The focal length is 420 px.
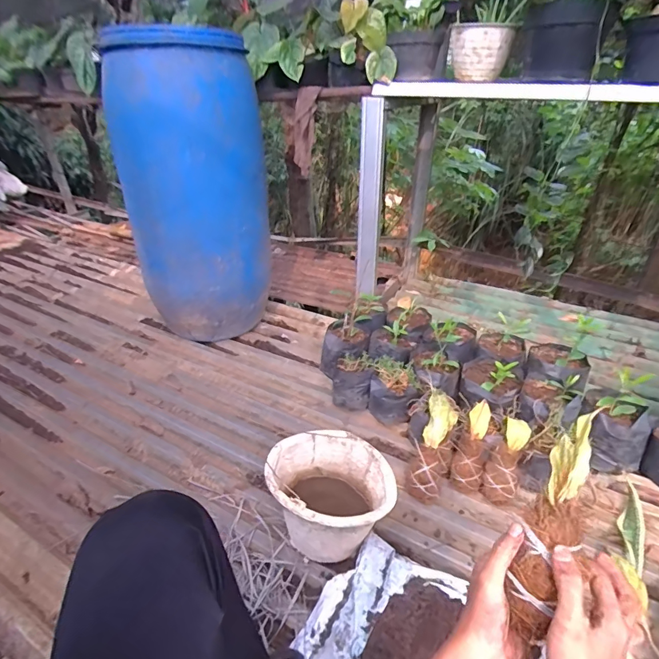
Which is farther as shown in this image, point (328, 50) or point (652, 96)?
point (328, 50)

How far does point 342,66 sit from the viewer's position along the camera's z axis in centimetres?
124.5

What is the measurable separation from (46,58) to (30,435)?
169.2cm

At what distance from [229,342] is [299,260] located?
2.592 feet

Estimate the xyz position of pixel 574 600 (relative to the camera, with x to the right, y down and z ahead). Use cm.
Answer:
(20.4, 22.6, 34.7)

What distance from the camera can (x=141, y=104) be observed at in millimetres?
1101

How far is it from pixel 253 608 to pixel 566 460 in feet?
1.935

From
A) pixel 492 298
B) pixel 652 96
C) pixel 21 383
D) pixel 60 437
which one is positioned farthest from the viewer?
pixel 492 298

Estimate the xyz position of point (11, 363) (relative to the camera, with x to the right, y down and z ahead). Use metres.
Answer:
(-1.000, 0.107, 1.307)

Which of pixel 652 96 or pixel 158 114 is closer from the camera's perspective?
pixel 652 96

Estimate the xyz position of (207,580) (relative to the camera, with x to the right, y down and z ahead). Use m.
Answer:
(-0.105, 0.216, 0.357)

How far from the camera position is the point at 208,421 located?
1157mm

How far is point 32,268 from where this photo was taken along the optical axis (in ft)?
6.930

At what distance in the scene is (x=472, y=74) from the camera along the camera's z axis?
3.662 ft

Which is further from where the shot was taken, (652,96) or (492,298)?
(492,298)

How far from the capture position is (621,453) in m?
0.914

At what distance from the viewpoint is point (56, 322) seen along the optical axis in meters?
1.558

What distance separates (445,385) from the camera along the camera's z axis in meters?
1.102

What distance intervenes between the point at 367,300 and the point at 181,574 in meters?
1.147

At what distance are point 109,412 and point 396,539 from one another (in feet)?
2.780

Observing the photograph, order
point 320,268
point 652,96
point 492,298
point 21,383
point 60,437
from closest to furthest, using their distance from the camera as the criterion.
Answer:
point 652,96 → point 60,437 → point 21,383 → point 492,298 → point 320,268

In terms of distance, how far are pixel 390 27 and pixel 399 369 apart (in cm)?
109.7

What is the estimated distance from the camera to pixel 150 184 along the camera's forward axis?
1.205 meters
